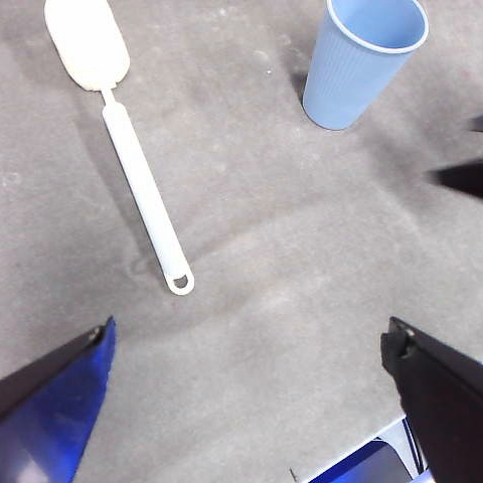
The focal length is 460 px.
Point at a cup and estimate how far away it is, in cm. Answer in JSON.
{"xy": [364, 62], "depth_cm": 34.2}
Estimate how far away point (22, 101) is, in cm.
38.4
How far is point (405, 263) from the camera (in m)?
0.39
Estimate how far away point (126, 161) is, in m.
0.35
